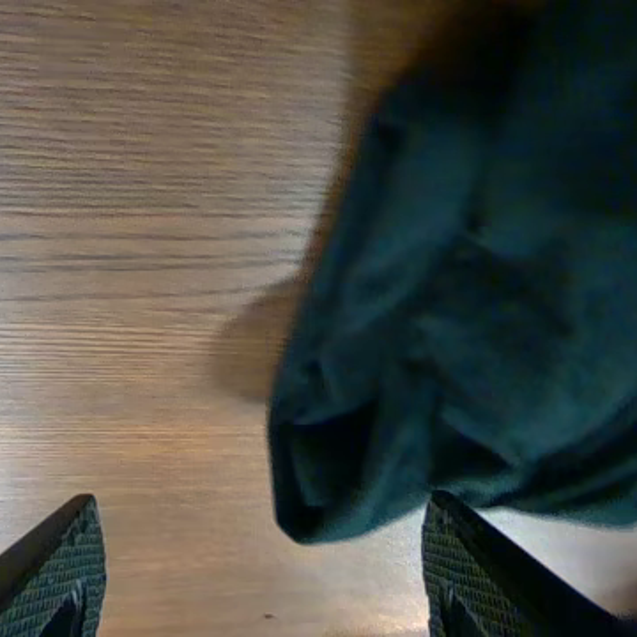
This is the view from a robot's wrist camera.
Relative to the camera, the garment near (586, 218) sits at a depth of 6in.
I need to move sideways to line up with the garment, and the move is 4in to the right.
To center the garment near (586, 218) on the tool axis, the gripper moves 4in to the right and 1in up.
